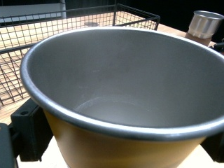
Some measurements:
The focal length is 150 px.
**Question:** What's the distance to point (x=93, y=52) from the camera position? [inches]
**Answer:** 3.5in

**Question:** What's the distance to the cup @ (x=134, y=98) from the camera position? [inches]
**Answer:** 4.4in

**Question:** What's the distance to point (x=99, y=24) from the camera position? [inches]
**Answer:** 20.1in

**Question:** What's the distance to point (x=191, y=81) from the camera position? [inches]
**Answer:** 2.9in

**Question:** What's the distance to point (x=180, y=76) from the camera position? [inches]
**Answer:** 3.2in

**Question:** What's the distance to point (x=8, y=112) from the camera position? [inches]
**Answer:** 7.6in

